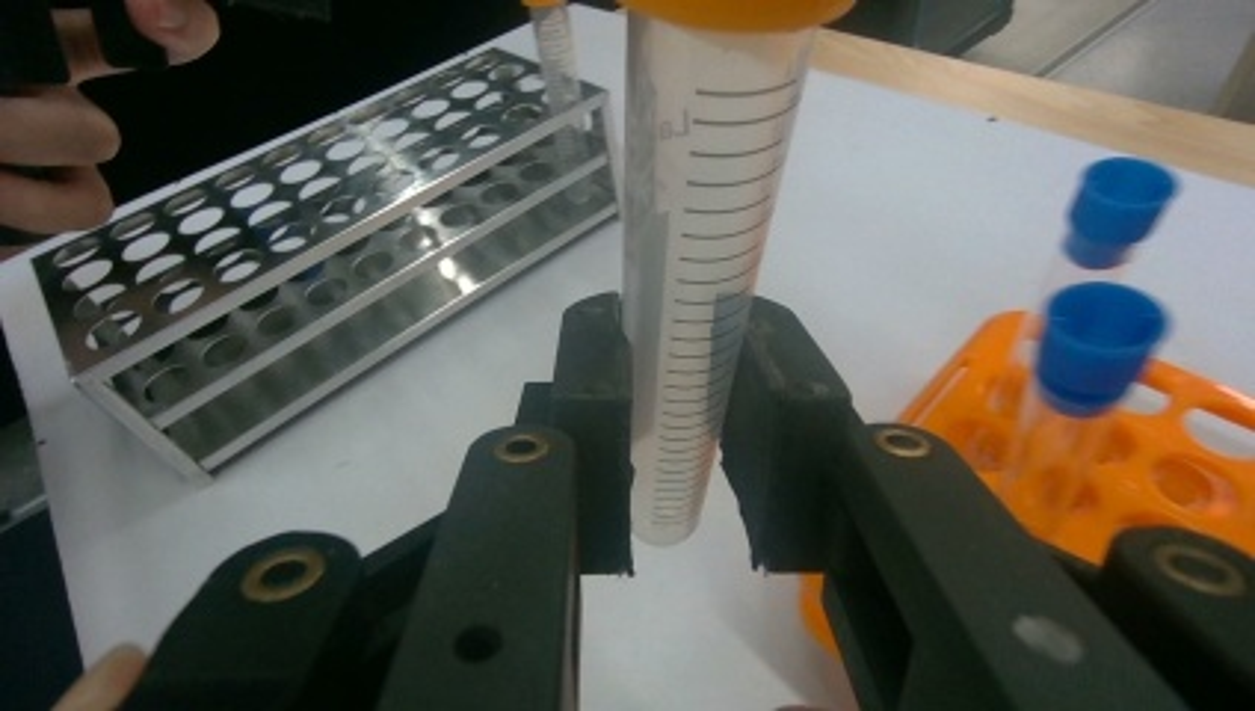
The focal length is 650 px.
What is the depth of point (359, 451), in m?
0.271
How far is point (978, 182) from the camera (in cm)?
33.7
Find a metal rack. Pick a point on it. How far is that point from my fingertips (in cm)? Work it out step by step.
Where the fingertips would meet: at (677, 392), depth ~ 11.2 cm
Metal rack: at (232, 300), depth ~ 23.9 cm
Forward = object depth - fingertip depth = 23.9 - 11.2 = 12.7 cm
Right of the fingertips ~ -15.6 cm
Down from the fingertips ~ -2.7 cm
Total distance = sqrt(forward**2 + right**2 + down**2) = sqrt(12.7**2 + (-15.6)**2 + (-2.7)**2) = 20.3 cm
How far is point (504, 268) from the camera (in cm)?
32.1
